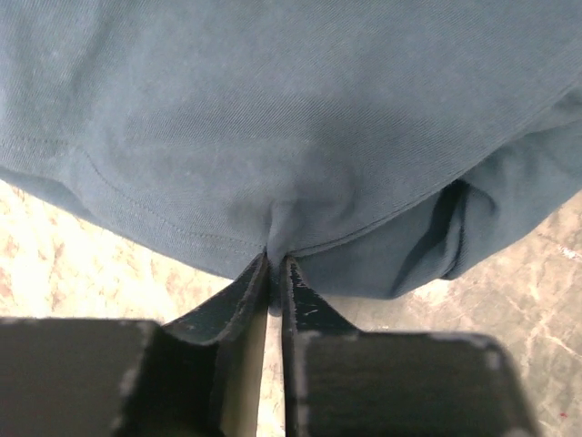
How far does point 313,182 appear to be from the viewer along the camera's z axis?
12.7 cm

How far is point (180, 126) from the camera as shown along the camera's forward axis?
0.132 m

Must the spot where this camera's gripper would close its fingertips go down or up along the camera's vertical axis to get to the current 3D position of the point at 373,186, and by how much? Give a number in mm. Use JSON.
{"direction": "up", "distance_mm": 30}

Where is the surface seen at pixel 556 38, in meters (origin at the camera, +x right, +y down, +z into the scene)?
(0.069, -0.047, 0.091)

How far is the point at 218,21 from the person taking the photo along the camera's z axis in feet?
0.381

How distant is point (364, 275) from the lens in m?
0.145

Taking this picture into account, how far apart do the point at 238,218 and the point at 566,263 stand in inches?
5.08

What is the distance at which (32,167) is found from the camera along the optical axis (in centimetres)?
15.6

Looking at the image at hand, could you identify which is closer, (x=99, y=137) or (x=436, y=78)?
(x=436, y=78)

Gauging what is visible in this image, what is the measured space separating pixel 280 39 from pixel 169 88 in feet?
0.146

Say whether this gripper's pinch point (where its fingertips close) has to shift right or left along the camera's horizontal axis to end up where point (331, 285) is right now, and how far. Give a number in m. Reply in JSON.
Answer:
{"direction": "right", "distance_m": 0.023}

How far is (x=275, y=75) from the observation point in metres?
0.114

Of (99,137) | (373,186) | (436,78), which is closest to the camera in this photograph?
(436,78)

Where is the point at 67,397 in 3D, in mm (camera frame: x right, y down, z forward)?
(-19, 15, 30)

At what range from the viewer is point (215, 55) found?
4.67 inches

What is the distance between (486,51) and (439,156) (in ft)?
0.100

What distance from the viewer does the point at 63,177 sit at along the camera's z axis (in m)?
0.160

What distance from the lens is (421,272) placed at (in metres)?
0.135

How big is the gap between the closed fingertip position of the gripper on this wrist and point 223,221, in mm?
28

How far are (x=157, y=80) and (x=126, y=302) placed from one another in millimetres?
111

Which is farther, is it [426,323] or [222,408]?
[426,323]

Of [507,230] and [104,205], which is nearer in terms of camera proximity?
[507,230]

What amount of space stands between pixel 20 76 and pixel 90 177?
0.145 feet

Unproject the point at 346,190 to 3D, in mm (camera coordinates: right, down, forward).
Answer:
(20, -11, 127)

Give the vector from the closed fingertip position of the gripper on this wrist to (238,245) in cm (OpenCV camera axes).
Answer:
(-1.6, -0.7, 0.1)

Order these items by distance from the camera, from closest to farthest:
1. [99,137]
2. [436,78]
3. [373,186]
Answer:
[436,78]
[373,186]
[99,137]

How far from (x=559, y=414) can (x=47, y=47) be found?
9.72 inches
